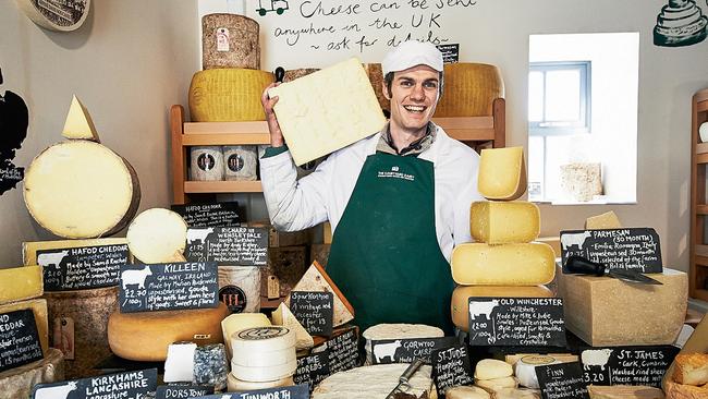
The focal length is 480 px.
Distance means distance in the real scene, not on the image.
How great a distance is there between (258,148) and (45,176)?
1.44 metres

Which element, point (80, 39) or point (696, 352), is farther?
point (80, 39)

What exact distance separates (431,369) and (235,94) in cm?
195

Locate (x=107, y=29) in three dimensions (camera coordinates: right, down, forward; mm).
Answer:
(-1107, -760, 2170)

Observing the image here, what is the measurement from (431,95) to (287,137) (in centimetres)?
66

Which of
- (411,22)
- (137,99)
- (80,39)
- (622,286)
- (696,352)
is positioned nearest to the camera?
(696,352)

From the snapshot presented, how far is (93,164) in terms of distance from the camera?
5.00 feet

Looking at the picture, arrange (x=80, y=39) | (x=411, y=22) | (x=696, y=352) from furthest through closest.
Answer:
(x=411, y=22), (x=80, y=39), (x=696, y=352)

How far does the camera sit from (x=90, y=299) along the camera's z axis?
1.47m

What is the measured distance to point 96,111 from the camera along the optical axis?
2078 mm

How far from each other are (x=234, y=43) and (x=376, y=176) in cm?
118

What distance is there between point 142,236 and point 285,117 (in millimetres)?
827

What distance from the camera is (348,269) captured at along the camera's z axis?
7.22ft

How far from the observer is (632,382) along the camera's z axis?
1340mm

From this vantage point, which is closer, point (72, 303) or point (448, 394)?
point (448, 394)

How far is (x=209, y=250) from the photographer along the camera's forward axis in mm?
1599

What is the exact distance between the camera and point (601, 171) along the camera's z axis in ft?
11.5

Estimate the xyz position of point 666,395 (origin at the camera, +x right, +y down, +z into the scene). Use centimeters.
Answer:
(74, 46, 114)

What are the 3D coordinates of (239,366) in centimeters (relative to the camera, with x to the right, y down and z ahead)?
(-23, 34, 98)

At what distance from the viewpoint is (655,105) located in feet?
10.7

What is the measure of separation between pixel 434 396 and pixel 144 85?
217 cm

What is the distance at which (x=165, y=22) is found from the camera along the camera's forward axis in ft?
9.25

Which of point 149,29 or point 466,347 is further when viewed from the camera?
point 149,29
